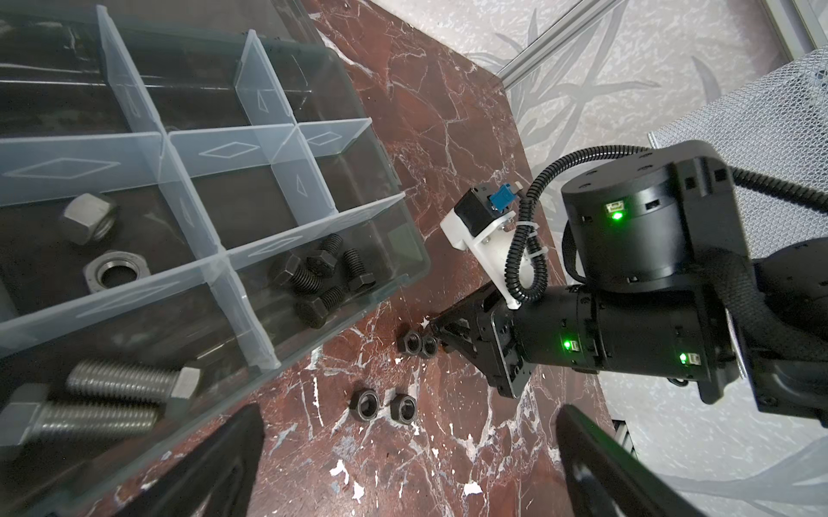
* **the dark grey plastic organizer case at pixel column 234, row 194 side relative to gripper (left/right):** left
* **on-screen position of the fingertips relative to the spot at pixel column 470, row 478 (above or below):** above
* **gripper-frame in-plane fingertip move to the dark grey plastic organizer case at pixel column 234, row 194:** left: 13 cm; up: 3 cm
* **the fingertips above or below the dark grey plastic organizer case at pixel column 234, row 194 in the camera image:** below
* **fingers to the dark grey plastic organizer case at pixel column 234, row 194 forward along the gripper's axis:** 15 cm
